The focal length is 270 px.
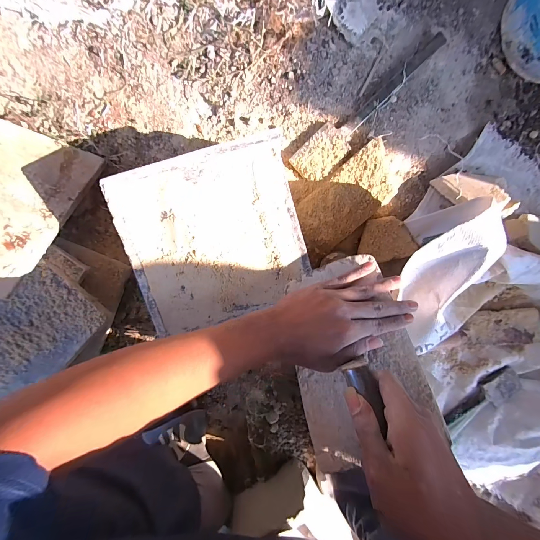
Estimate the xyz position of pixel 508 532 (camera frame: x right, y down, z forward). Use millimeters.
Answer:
(178, 196, 203)

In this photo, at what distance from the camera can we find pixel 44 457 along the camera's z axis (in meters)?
0.195

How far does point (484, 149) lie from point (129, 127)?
62.1 centimetres

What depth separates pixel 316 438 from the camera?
1.033 ft

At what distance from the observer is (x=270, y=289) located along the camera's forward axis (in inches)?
14.64

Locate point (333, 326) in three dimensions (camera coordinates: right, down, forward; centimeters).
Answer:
(6.9, 6.1, 29.2)

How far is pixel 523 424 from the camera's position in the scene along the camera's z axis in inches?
21.15

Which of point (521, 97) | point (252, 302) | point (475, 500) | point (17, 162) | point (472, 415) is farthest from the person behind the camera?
point (472, 415)

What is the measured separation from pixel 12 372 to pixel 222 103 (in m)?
0.552

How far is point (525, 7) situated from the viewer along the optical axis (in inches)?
15.75

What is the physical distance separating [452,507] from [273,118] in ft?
1.712

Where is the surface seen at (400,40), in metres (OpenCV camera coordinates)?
(0.222, -0.389, 0.446)

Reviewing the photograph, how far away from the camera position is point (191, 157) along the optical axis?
0.336 m

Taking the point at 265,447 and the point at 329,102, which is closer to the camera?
the point at 329,102

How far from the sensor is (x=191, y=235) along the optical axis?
0.353 m

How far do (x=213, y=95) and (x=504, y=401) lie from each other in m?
0.796

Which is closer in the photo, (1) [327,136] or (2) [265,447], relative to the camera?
(1) [327,136]

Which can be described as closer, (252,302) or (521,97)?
(252,302)

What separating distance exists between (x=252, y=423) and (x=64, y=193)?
51.8cm

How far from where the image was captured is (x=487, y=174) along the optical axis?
19.06 inches

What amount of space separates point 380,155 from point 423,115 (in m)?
0.114

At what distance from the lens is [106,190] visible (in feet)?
1.106

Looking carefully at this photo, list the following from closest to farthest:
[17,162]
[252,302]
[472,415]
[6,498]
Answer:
[6,498] < [252,302] < [17,162] < [472,415]
